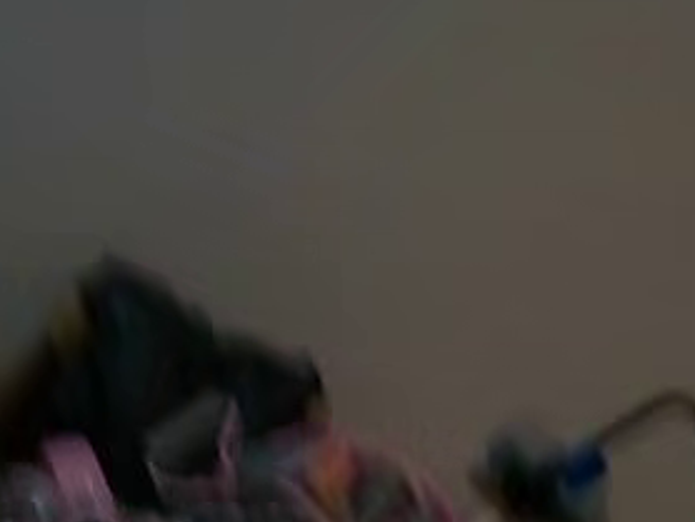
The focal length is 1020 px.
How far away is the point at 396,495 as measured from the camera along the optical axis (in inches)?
36.81

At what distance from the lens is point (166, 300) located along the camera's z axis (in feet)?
3.363

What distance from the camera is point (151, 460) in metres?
0.896

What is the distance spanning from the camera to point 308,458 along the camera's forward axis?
931 mm

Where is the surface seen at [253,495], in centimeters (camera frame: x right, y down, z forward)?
(-8.1, 20.7, 88.0)

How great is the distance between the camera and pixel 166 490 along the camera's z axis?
2.883 ft

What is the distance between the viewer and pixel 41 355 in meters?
0.943

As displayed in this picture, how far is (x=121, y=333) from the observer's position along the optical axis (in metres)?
0.963

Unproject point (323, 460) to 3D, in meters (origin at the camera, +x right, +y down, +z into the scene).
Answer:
(-0.021, 0.187, 0.939)

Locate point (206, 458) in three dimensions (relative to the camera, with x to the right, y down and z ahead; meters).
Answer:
(-0.126, 0.178, 0.904)

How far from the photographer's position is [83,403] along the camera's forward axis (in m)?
0.921

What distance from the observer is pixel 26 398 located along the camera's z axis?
91.8 centimetres
